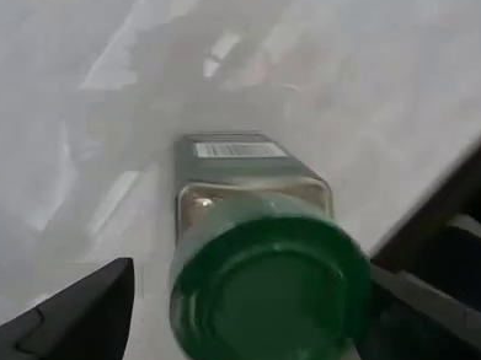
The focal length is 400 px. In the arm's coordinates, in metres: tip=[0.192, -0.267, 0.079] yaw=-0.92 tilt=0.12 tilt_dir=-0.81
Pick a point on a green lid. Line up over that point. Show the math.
Green lid: at (271, 290)
Where the gripper would land: (242, 277)
Offset right in the image ~ 0.000 m
Offset up in the image ~ 0.011 m (as if seen from straight overhead; perspective puts the point's pixel below the landing spot)
Image right, in the arm's axes = (cos(yaw), sin(yaw)) = (cos(-0.92), sin(-0.92)) = (0.606, -0.796)
Image up, in the arm's axes = (-sin(yaw), cos(yaw)) = (0.796, 0.606)
Move = offset right * image right + offset up * image up = 0.000 * (0.606, -0.796) + 0.011 * (0.796, 0.606) = (0.009, 0.007) m
Target = tip + move = (0.192, -0.267) + (0.009, 0.007) = (0.201, -0.260) m
Distance to move = sqrt(0.009**2 + 0.007**2) = 0.011 m
Lined up already (within 0.02 m)? 0.011 < 0.02, so yes
